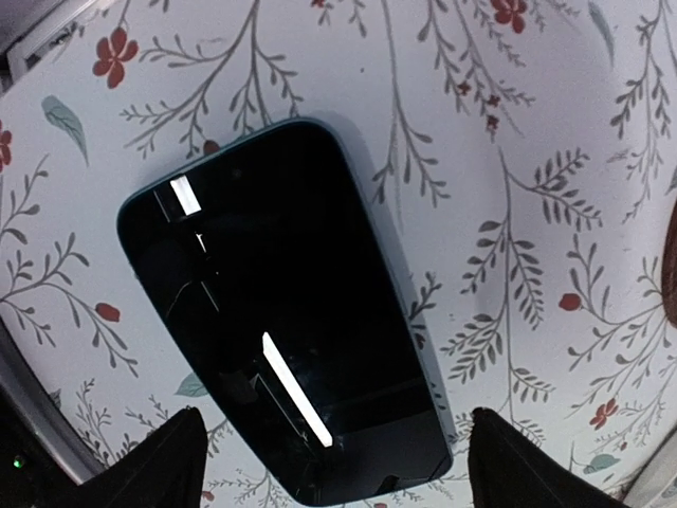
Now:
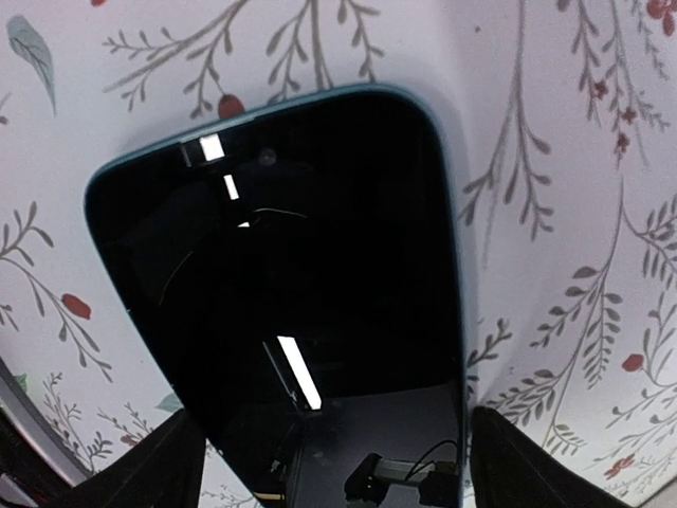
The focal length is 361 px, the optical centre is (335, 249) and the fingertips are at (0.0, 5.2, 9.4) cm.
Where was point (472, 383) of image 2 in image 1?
[421, 331]
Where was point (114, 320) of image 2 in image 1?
[140, 316]
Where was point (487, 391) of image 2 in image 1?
[436, 337]
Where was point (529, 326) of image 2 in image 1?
[454, 276]
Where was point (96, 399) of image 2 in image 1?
[124, 398]
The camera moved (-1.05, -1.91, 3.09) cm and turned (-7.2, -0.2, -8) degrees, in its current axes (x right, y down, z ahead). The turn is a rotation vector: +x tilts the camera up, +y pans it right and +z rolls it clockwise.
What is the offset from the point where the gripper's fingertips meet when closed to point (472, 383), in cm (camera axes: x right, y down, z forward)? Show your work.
Match in image 1: (421, 331)
Lens distortion: too large to triangulate
Depth by eye ≈ 8.6 cm
Right of the camera ≈ 3.6 cm
Down from the camera ≈ 3.6 cm
Offset = (right, down, depth) - fingertips = (3.6, 3.6, 8.6) - (0.0, 5.2, 9.4) = (3.6, -1.6, -0.8) cm
Would closing now pinch that exact spot? maybe
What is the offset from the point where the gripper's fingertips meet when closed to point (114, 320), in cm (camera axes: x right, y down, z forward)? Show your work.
Match in image 1: (140, 316)
Lens distortion: large, but it mostly cancels out here
Corrected for the turn = (140, 316) rotated by (7.2, 0.2, 8) degrees = (139, 243)
Disparity in y = 243 - 320 = -77 px
Pixels from centre = 243 - 249 = -6 px
Depth = (focal length * move down - pixels from centre * move ahead) / disparity = (361 * (-1.91) - (-6) * 3.09) / (-77) = (-689.51 - (-18.54)) / (-77) = -670.97 / (-77) = 8.7 cm
Right of the camera ≈ -6.2 cm
Down from the camera ≈ 2.0 cm
Offset = (right, down, depth) - fingertips = (-6.2, 2.0, 8.7) - (0.0, 5.2, 9.4) = (-6.2, -3.2, -0.7) cm
Would closing now pinch that exact spot? no
